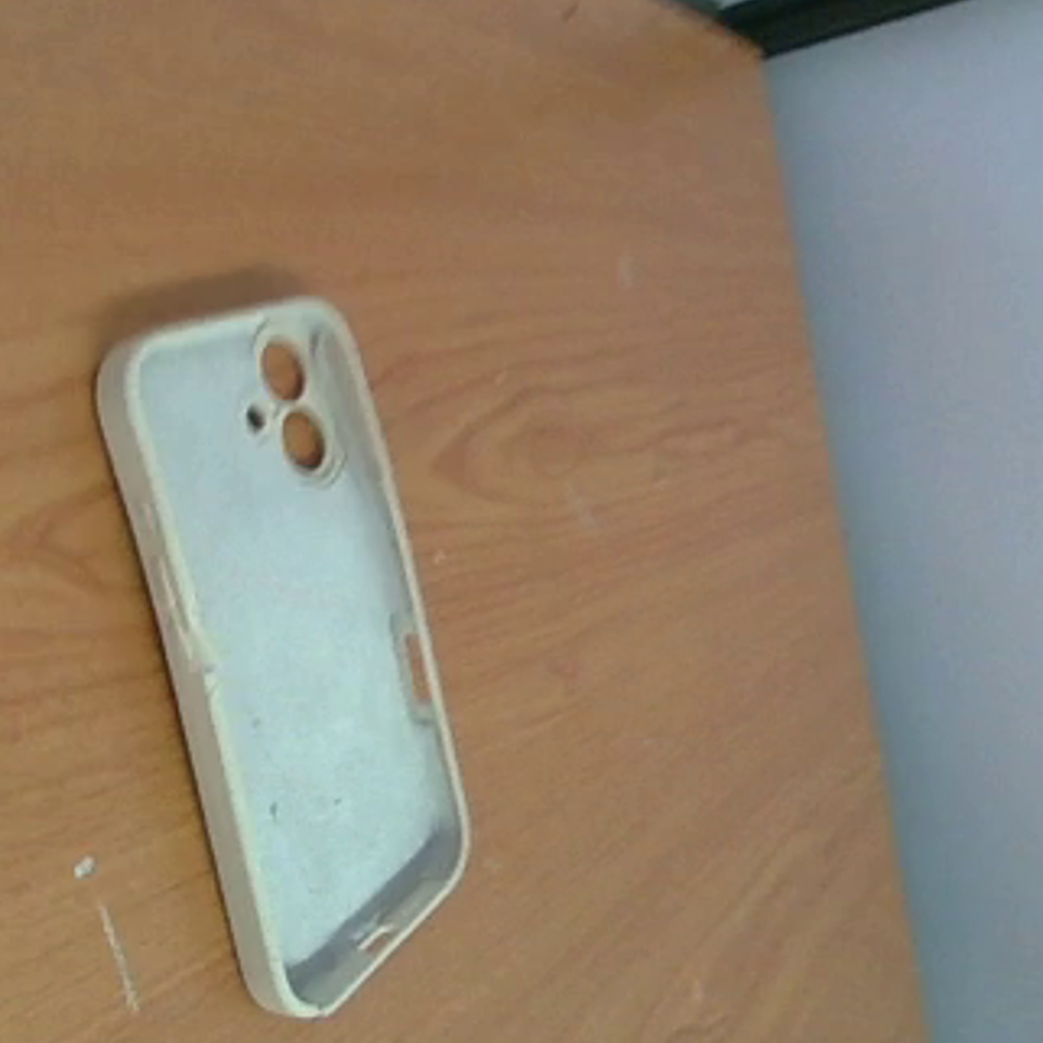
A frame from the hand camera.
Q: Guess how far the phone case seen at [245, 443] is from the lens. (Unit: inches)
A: 11.5in
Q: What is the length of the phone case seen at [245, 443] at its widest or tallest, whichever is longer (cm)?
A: 15.2cm
